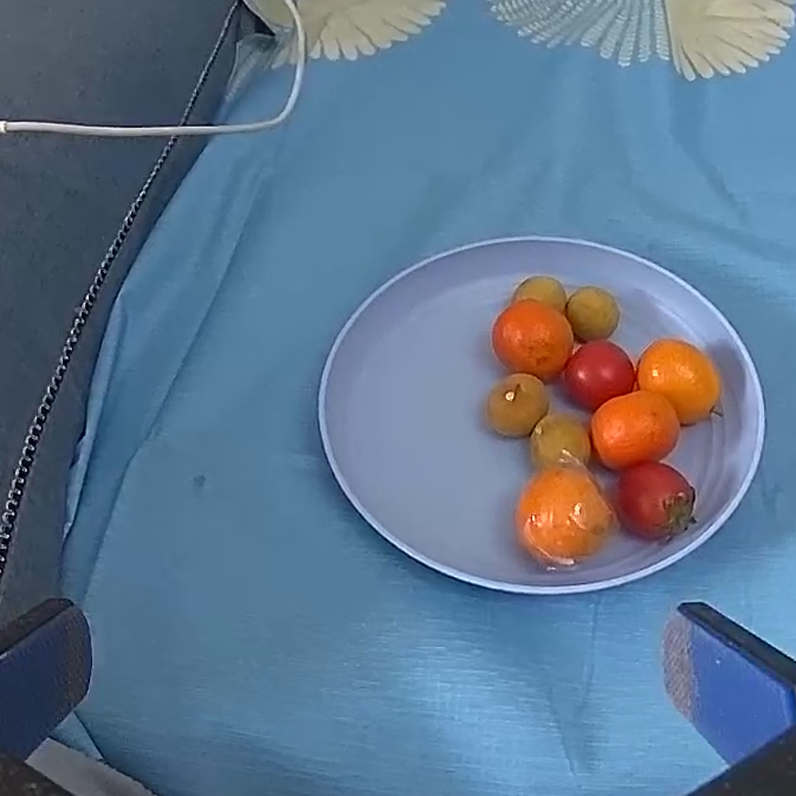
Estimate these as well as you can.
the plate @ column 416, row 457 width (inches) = 7.8
